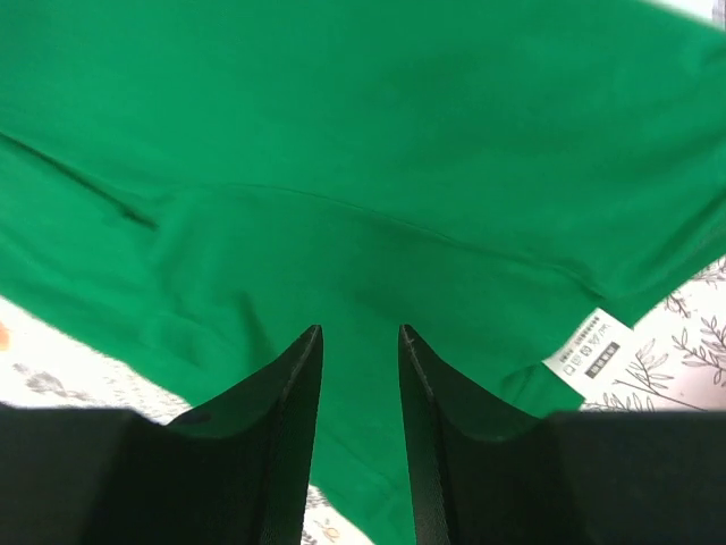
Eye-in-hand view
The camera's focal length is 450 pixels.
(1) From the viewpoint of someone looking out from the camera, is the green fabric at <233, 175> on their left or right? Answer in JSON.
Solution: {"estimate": "left"}
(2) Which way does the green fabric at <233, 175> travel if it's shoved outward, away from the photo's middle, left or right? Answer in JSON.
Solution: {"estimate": "left"}
